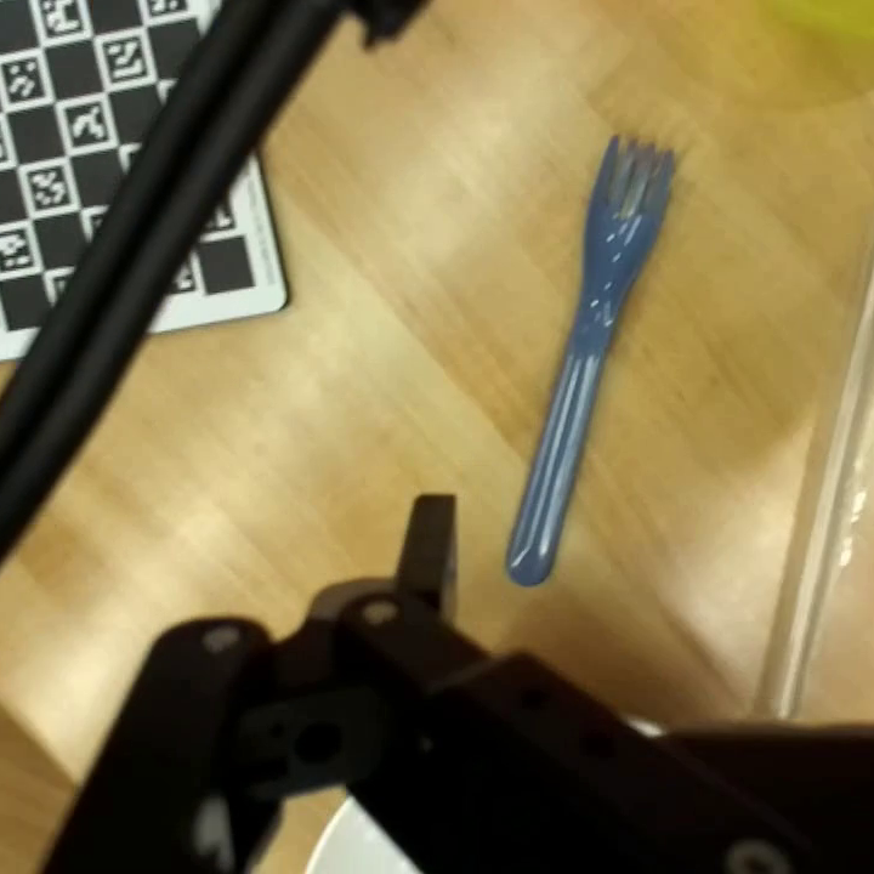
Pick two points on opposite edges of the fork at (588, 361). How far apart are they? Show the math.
Actual size ≈ 17.3 cm
Edges: (533, 585), (643, 143)
Size in the image = sqrt((643 - 533)^2 + (585 - 143)^2) = 455 px
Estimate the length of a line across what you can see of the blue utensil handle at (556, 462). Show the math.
Actual size ≈ 10.7 cm
Edges: (524, 584), (594, 319)
Size in the image = sqrt((594 - 524)^2 + (584 - 319)^2) = 274 px
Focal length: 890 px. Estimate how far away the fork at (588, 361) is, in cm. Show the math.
Depth = focal length * actual size / size in the image = 890 * 17.3 / 455 = 33.8 cm
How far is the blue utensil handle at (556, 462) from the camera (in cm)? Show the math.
Depth = focal length * actual size / size in the image = 890 * 10.7 / 274 = 34.8 cm
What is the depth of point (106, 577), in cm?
36.5
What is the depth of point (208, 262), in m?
0.35
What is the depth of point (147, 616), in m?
0.36
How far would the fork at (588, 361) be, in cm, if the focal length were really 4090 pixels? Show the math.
Depth = focal length * actual size / size in the image = 4090 * 17.3 / 455 = 155.5 cm
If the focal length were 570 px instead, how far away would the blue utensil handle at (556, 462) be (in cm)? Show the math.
Depth = focal length * actual size / size in the image = 570 * 10.7 / 274 = 22.3 cm
